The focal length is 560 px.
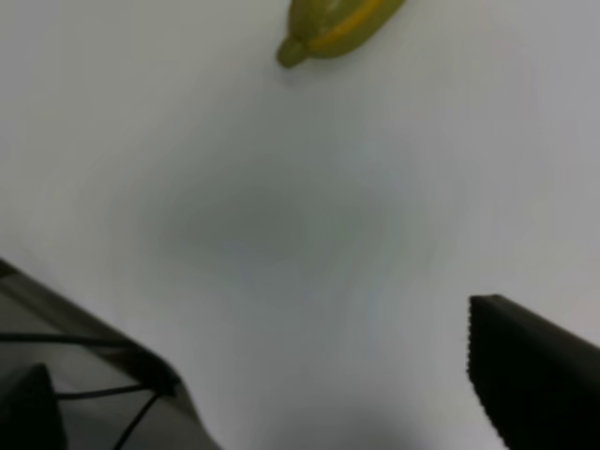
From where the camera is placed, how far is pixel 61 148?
38.2 centimetres

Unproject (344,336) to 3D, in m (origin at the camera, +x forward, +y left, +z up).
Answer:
(0.327, -0.027, -0.062)

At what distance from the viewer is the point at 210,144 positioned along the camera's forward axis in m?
0.368

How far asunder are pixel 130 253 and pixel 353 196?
144mm

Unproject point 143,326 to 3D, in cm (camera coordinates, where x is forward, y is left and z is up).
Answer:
(34.2, 9.3, -5.9)

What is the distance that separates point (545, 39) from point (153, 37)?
0.824 feet

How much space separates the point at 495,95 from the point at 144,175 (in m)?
0.220

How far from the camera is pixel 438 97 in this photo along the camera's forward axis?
1.072ft

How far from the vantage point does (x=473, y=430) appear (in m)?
0.306

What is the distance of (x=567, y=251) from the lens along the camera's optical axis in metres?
0.309

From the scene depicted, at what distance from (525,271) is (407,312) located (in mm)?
68

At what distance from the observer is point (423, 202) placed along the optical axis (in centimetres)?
33.1

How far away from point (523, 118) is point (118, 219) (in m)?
0.251

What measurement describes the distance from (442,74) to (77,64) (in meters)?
0.249

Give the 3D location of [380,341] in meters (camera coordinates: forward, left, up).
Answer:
(0.324, -0.047, -0.065)

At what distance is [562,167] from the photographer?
31.0cm

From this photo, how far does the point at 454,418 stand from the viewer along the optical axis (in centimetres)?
30.8

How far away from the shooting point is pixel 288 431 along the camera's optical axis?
1.040 ft
